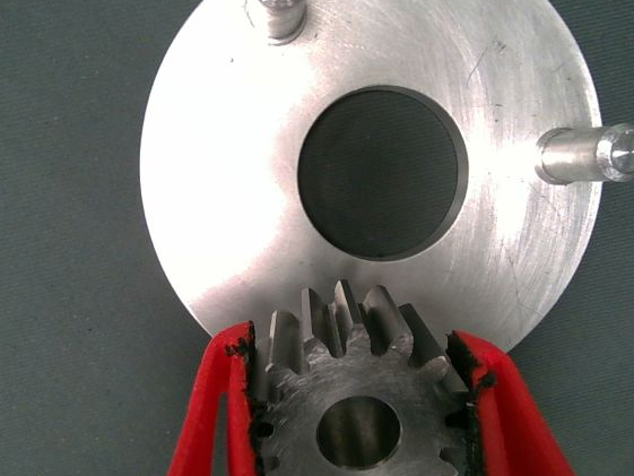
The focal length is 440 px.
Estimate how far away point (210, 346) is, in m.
0.09
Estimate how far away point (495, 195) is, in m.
0.13
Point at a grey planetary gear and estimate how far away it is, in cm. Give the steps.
Location: (362, 396)
Opposite edges: (259, 391), (458, 391)
Apparent span = 458 - 259 = 199 px
True span ≈ 3.6 cm
Depth = focal length · true span / apparent span = 440 · 3.6 / 199 = 8.0 cm
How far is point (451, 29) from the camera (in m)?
0.12
